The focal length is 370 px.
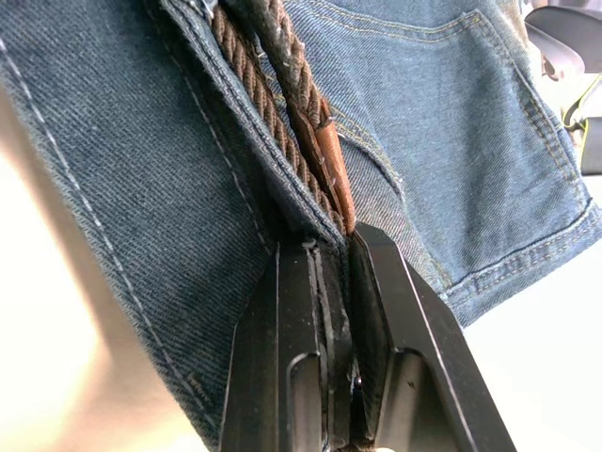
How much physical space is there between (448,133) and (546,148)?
0.150 ft

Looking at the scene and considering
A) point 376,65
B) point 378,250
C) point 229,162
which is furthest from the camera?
point 376,65

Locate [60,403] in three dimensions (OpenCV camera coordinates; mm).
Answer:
(-55, 42, 85)

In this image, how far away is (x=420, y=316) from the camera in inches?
2.46

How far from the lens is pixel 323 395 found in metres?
0.061

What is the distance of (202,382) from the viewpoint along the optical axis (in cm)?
8.5

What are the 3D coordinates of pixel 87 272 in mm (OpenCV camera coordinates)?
(-51, 12, 89)

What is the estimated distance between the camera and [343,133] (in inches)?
4.42

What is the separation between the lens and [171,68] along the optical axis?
0.093 meters

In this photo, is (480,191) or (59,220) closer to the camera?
(59,220)

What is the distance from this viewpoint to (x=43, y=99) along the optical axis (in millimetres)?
78

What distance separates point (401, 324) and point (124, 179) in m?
0.067

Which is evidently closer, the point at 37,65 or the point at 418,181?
the point at 37,65

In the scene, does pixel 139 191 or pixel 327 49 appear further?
pixel 327 49

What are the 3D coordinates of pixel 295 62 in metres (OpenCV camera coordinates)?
(-0.001, -0.035, 0.081)

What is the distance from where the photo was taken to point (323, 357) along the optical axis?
60 millimetres

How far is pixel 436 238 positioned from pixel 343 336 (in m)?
0.086

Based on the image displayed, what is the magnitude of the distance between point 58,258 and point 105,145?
0.029 metres

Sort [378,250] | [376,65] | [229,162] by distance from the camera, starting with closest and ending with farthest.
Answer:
[378,250]
[229,162]
[376,65]

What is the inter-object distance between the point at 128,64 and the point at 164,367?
0.071 meters

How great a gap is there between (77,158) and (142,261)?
2.6 centimetres

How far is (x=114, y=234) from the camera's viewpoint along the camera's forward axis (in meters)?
0.083

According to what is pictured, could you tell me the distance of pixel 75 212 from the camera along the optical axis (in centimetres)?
8.1
